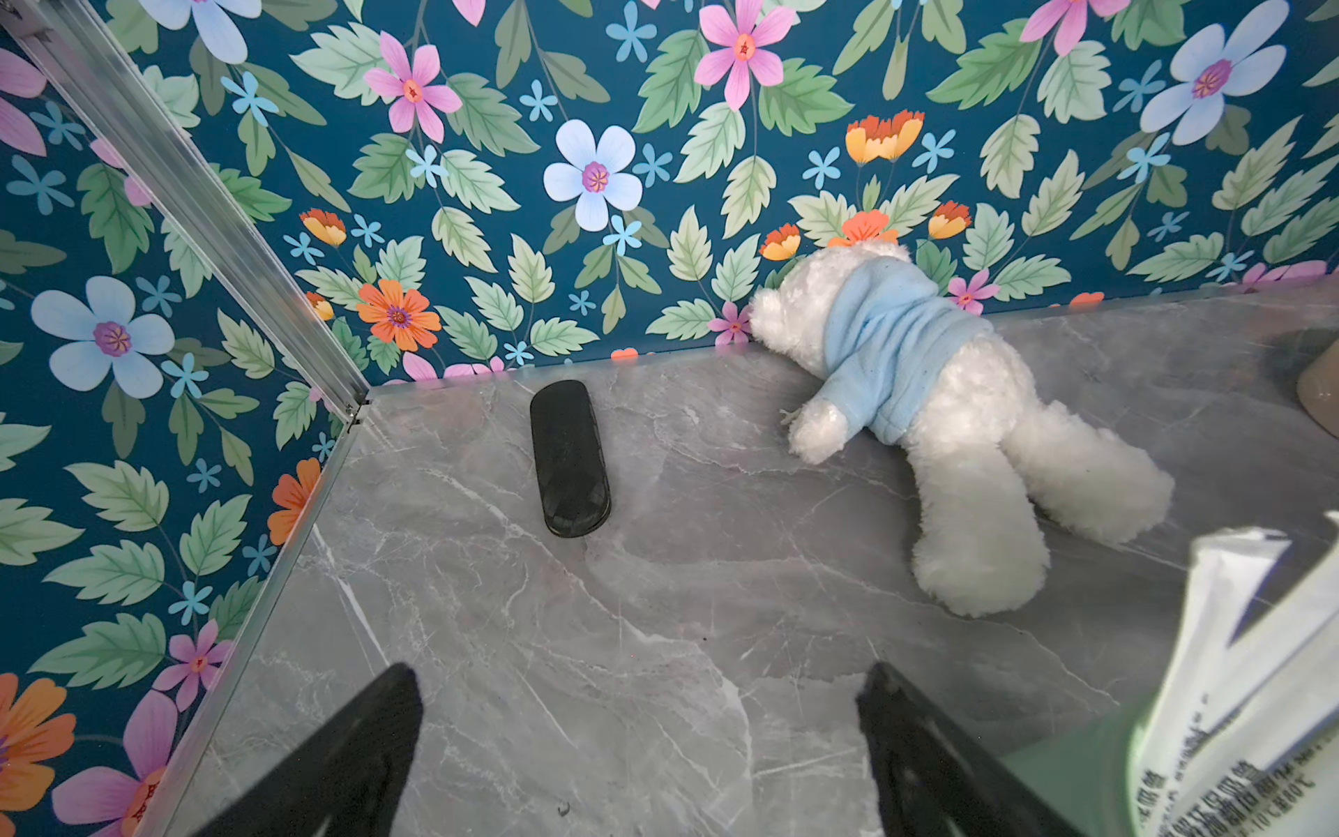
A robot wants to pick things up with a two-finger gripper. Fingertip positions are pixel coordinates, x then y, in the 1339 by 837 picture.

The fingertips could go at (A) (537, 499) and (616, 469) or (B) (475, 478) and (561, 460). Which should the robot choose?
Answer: A

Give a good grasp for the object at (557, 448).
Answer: [[531, 473], [614, 448]]

